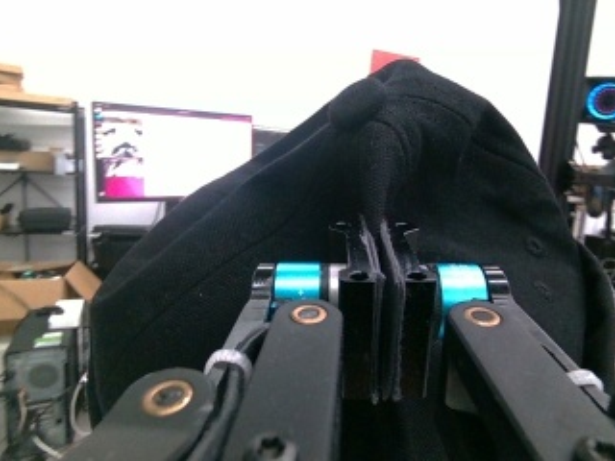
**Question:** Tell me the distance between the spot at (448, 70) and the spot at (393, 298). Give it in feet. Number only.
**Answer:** 12.9

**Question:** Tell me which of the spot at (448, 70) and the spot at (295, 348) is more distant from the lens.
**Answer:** spot at (448, 70)

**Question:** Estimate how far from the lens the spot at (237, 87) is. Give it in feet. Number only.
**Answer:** 10.0

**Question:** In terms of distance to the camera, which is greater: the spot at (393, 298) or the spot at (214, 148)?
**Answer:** spot at (214, 148)

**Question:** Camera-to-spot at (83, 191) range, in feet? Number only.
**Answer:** 9.3

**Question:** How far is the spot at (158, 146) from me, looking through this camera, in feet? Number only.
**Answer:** 5.5

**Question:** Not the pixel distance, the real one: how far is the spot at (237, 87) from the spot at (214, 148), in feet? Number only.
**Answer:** 4.7

